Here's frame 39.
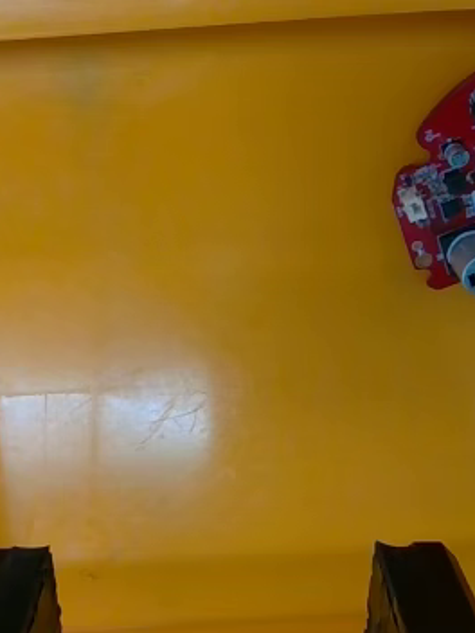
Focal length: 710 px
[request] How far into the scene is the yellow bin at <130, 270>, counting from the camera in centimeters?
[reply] Seen from the camera, the yellow bin at <130, 270> lies at a depth of 24.5 cm.
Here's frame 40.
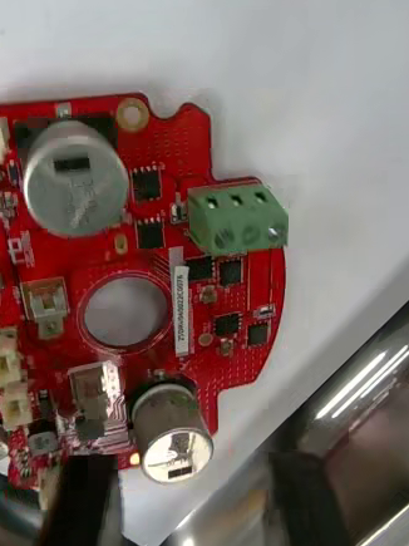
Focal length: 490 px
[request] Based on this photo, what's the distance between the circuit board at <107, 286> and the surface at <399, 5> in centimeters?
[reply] The real-world distance between the circuit board at <107, 286> and the surface at <399, 5> is approximately 8.2 cm.
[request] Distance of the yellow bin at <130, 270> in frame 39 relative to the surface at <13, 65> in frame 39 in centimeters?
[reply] From the surface at <13, 65> in frame 39 to the yellow bin at <130, 270> in frame 39 it is 7.8 cm.
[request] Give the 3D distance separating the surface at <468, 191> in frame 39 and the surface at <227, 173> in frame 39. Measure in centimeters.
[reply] The direct distance between the surface at <468, 191> in frame 39 and the surface at <227, 173> in frame 39 works out to 7.7 cm.
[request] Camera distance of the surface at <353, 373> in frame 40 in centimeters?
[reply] From the lens, the surface at <353, 373> in frame 40 is about 12.9 cm away.
